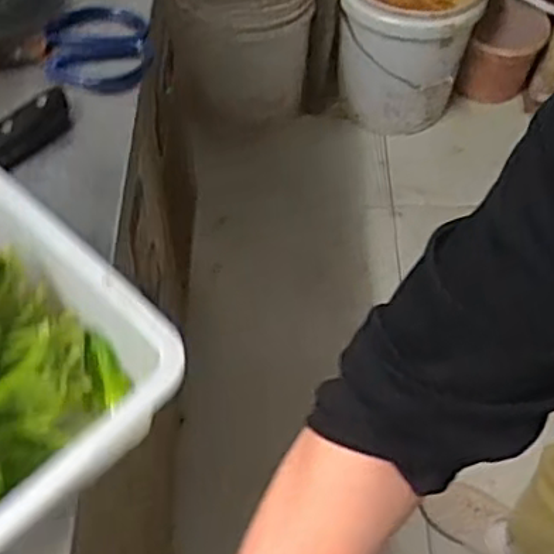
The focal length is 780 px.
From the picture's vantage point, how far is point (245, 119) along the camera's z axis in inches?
63.21

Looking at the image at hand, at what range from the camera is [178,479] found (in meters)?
1.475

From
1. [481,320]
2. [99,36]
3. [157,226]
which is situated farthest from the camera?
[157,226]

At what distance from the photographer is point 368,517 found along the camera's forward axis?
1.339 ft

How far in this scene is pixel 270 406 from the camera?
1.559m

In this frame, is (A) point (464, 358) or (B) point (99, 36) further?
(B) point (99, 36)

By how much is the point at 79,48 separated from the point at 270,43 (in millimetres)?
765

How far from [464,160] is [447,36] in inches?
12.23

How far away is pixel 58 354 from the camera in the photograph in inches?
20.43

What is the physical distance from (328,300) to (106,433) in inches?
47.38

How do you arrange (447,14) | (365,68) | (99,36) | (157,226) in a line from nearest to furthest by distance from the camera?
(99,36) → (157,226) → (447,14) → (365,68)

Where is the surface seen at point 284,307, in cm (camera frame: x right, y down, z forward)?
(1.6, 6.2, 161.2)

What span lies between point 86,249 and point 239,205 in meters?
1.074

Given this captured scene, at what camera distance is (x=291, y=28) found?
145.3cm

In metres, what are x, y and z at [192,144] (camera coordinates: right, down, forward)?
(-0.166, -0.262, 1.560)

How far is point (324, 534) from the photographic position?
0.409 metres

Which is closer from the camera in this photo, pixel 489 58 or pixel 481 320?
pixel 481 320

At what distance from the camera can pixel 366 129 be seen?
5.721 ft

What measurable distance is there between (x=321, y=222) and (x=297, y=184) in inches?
3.82

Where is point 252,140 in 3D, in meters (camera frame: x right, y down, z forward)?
(-0.053, -0.295, 1.696)

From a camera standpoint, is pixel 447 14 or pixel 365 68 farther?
pixel 365 68

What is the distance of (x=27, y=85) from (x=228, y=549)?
3.351ft

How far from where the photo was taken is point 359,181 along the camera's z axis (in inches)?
65.76
